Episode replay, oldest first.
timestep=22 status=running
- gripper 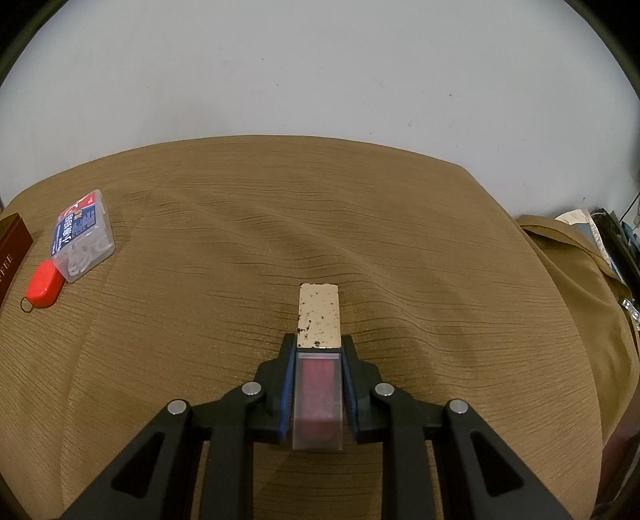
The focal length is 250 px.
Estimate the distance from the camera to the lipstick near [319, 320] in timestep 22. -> about 115 mm
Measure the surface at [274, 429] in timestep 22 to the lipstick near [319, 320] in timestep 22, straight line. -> about 60 mm
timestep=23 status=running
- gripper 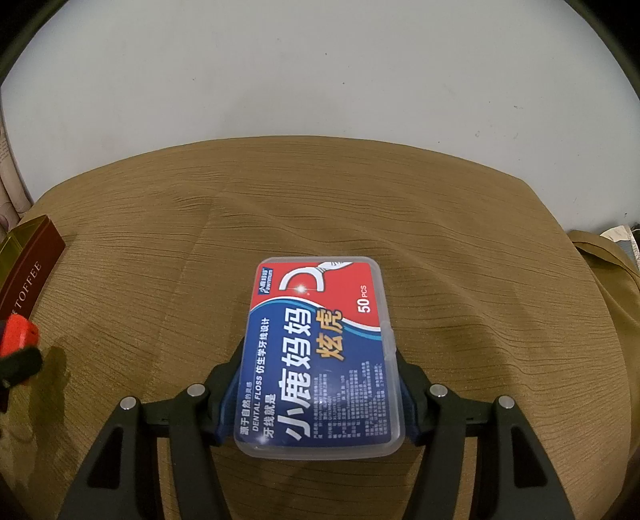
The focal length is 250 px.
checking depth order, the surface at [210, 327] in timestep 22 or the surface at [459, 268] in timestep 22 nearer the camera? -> the surface at [210, 327] in timestep 22
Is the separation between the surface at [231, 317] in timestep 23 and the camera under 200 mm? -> yes
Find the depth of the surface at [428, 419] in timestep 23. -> about 65 mm
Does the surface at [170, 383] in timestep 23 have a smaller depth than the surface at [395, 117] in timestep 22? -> yes
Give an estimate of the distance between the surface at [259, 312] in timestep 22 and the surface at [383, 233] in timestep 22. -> about 126 mm
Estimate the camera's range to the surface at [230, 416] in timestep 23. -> about 71 mm
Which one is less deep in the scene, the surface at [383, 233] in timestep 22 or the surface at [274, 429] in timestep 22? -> the surface at [274, 429] in timestep 22
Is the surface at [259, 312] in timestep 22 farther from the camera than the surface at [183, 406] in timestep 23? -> yes
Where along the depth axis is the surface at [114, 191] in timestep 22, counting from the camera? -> about 286 mm
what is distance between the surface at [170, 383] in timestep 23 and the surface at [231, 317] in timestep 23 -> about 54 mm
